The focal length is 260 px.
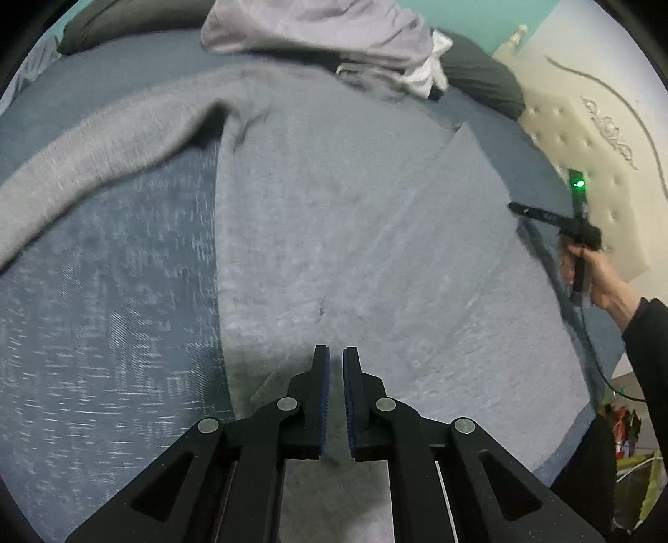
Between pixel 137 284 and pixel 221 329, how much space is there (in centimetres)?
6.7

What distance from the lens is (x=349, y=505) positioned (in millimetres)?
119

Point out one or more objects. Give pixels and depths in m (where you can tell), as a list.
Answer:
- cream tufted headboard (585, 138)
- grey sweater (334, 217): 0.204 m

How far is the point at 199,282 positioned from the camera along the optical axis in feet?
0.495

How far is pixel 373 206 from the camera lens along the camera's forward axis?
21.9cm

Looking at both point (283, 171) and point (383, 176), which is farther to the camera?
point (383, 176)

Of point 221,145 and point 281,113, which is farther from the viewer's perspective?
point 281,113

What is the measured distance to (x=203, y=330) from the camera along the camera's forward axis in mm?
141

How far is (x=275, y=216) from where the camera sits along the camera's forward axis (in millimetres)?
186

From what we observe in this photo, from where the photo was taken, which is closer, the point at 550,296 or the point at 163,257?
the point at 163,257

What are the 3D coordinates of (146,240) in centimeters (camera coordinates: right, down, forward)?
(-13.2, -3.0, 14.3)

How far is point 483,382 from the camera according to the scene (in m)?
0.198

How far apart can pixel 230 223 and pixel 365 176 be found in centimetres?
13.8

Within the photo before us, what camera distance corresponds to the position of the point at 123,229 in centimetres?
13.7

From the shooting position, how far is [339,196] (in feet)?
0.700

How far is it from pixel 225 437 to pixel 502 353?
0.264 m

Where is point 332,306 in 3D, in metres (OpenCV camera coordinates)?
(-0.002, 0.015, 0.174)

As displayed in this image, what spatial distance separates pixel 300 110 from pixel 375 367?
281mm
